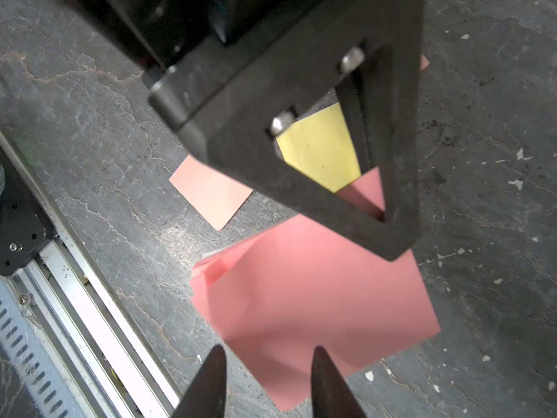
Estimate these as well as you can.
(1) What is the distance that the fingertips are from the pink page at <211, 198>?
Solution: 0.188m
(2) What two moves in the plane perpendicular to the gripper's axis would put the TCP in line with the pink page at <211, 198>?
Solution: left: 0.062m, down: 0.022m
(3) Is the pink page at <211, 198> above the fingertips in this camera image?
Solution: yes
